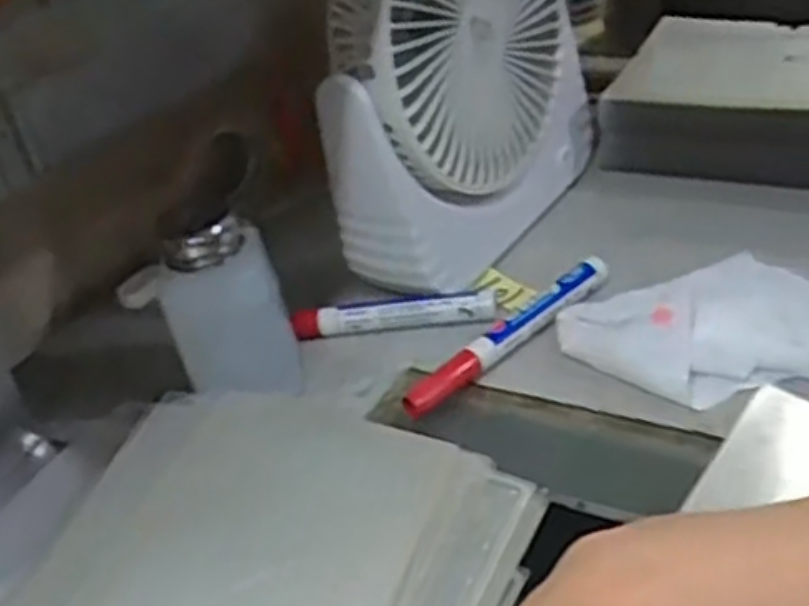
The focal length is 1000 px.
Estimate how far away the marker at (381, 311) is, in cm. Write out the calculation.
Edge pixels: (292, 326), (497, 305)
Physical size across the view ≈ 11.2 cm
Size in pixels = √((497 - 292)² + (326 - 305)²) = 206 px
Distance from the camera = focal length × physical size / size in pixels = 1000 × 11.2 / 206 = 54.4 cm
